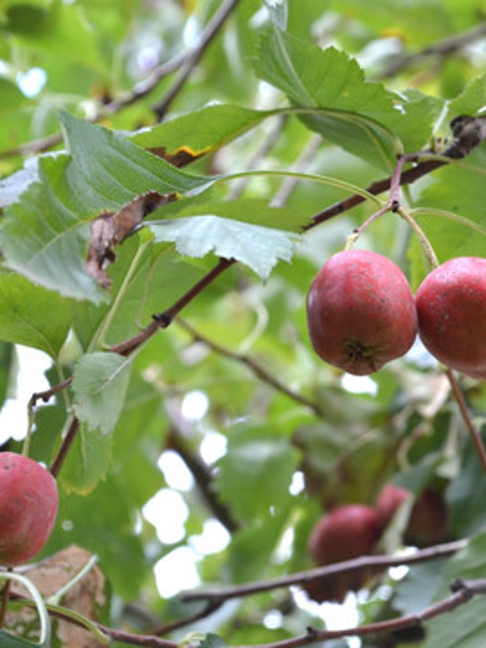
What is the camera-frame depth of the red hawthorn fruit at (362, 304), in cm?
34.7
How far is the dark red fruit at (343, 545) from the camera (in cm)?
53.3
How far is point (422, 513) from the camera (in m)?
0.550
